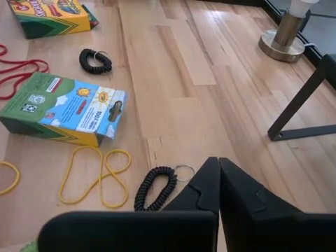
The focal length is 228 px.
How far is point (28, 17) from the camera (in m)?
0.330
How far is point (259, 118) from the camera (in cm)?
34.7
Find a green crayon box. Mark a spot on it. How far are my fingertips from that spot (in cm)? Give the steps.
Where the fingertips would meet: at (221, 165), depth ≈ 10.9 cm
Green crayon box: at (65, 108), depth ≈ 24.7 cm
Ahead = object depth − fingertip depth = 24.7 − 10.9 = 13.8 cm
Right of the fingertips ≈ -15.8 cm
Down from the fingertips ≈ -3.9 cm
Distance = √(ahead² + right² + down²) = √(13.8² + (-15.8)² + (-3.9)²) = 21.3 cm
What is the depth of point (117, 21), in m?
0.425
